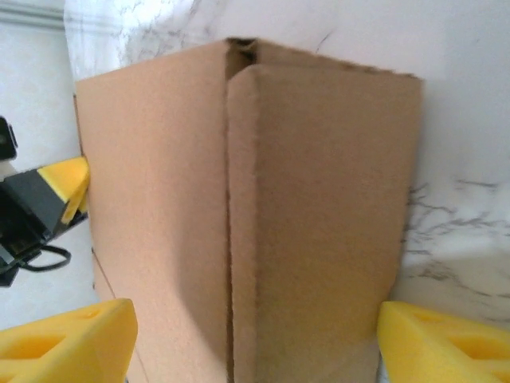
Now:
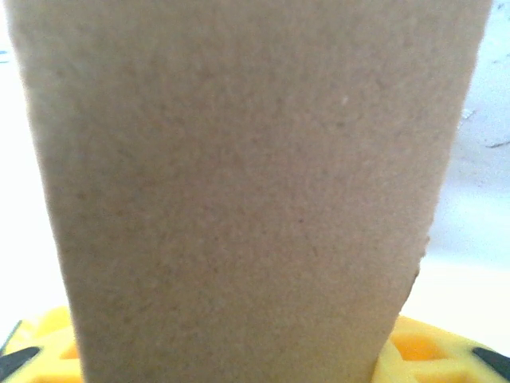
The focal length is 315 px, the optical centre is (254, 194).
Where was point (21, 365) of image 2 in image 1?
moved
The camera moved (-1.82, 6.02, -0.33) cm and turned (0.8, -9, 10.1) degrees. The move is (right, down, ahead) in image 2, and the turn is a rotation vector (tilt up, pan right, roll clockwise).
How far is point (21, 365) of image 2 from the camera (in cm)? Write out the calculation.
Match in image 1: it moved, so can't triangulate
Estimated depth ≈ 5.8 cm
